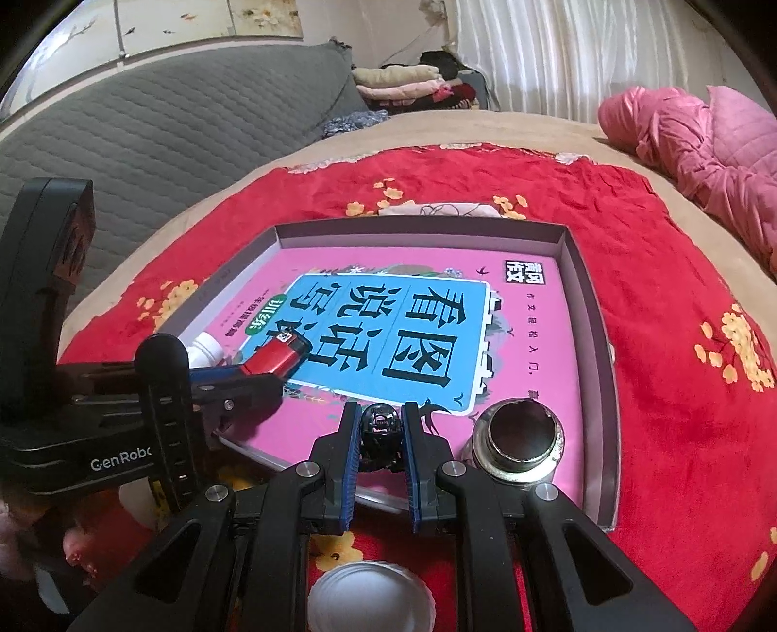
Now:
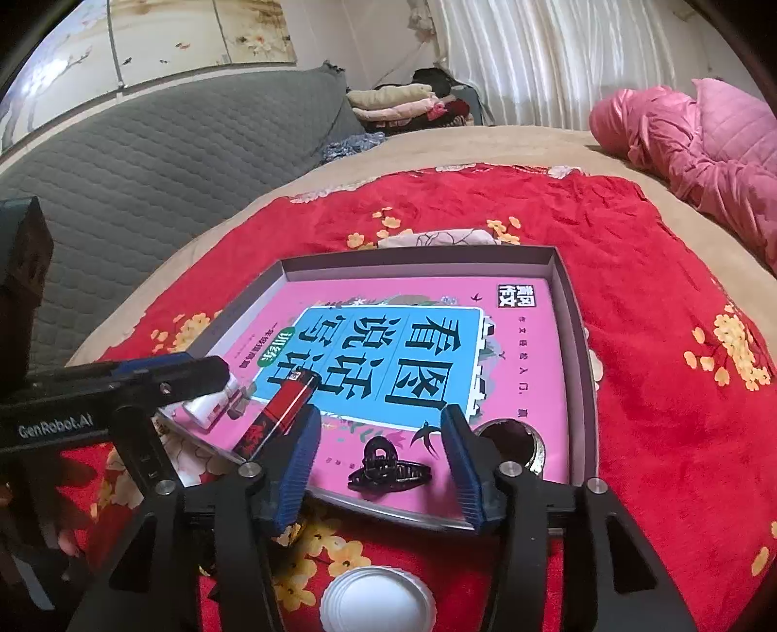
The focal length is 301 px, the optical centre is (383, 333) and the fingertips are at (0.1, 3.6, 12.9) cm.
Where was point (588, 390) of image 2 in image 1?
[607, 375]
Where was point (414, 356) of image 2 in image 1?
[415, 327]
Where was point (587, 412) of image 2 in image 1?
[605, 399]
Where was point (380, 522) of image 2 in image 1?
[374, 511]
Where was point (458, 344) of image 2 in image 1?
[463, 318]
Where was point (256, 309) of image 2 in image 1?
[247, 275]
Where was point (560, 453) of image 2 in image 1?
[575, 439]
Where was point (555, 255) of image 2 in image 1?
[566, 233]
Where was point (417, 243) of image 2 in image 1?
[420, 212]
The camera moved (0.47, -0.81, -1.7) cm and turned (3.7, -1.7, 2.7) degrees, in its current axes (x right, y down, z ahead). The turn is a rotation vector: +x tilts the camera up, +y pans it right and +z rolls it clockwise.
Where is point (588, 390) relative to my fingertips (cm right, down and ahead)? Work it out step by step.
Same point in image 1: (607, 375)
Lens distortion: too large to triangulate
Depth: about 12.2 cm
Right of the camera: about 10.2 cm
Down from the camera: about 2.8 cm
From the fingertips = (right, down, depth) - fingertips = (10.2, 2.8, 12.2) - (0.1, 3.6, 12.9) = (10.1, -0.8, -0.7) cm
Would closing now pinch that exact spot? no
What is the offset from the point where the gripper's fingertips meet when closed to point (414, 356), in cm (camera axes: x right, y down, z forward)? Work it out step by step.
Same point in image 1: (415, 327)
Lens distortion: small
Corrected for the turn = (415, 327) rotated by (-3.7, 1.7, -2.7) degrees = (424, 345)
Parallax in y = 345 - 356 = -11 px
Pixels from centre = 345 - 333 = 12 px
Depth = (focal length * move down - pixels from centre * move ahead) / parallax = (301 * (-0.81) - 12 * (-1.7)) / (-11) = (-243.81 - (-20.4)) / (-11) = -223.41 / (-11) = 20.3 cm
Right of the camera = (x - centre x) * depth / focal length = (414 - 383) * 20.3 / 301 = 2.1 cm
Down from the camera = (y - centre y) * depth / focal length = (356 - 333) * 20.3 / 301 = 1.6 cm
From the fingertips = (right, down, depth) - fingertips = (2.1, 1.6, 20.3) - (0.1, 3.6, 12.9) = (2.0, -2.0, 7.4) cm
Would closing now pinch that exact spot? no
